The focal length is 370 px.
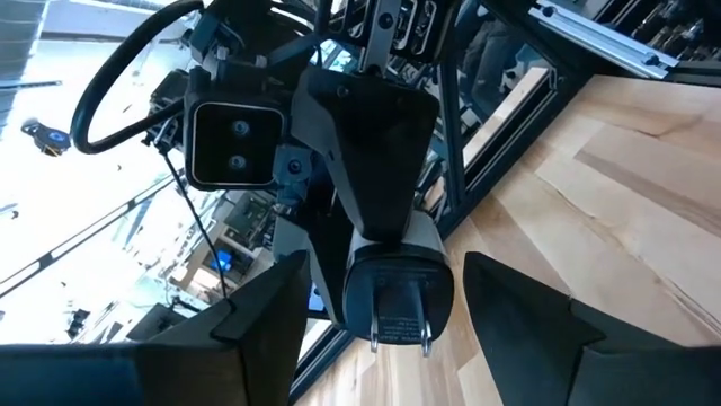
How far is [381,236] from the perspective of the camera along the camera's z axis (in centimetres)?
10.4

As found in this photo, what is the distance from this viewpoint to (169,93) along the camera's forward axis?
37.9cm

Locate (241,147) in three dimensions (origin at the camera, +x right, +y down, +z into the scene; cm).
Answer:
(-6.0, -2.9, 18.2)

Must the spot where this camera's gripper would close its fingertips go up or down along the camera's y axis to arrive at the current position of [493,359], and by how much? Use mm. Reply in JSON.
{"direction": "down", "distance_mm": 18}

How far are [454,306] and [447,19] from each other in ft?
1.088

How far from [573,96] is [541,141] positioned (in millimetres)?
65

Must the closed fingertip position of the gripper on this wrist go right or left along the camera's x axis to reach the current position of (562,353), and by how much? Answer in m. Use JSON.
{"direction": "right", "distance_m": 0.024}

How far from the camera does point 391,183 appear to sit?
11.8cm

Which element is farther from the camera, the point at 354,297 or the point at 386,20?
the point at 386,20

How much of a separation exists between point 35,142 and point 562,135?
13.353 ft

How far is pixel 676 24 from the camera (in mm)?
401

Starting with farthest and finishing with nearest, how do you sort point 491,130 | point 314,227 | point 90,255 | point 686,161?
point 90,255, point 491,130, point 686,161, point 314,227

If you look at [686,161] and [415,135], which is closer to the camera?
[415,135]

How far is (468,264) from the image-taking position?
104mm

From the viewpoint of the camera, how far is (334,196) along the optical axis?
0.602ft

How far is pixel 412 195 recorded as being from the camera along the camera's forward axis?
11.6cm

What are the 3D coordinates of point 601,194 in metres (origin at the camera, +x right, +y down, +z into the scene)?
(0.210, -0.010, 0.320)

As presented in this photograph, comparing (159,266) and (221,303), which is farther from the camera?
(159,266)

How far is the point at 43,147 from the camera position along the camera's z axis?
10.287ft

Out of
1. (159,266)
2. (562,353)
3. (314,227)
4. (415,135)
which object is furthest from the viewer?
(159,266)

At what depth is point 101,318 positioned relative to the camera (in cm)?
368.8

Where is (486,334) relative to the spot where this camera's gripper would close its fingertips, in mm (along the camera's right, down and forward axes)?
(21, 13, -18)

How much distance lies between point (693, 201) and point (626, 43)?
192 mm

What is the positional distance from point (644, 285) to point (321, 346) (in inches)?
21.12

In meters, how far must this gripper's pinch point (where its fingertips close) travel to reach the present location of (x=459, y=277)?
0.354

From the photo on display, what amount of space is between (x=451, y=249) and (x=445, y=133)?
0.156m

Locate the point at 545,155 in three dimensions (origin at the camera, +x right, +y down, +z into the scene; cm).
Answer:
(21.6, -6.0, 42.9)
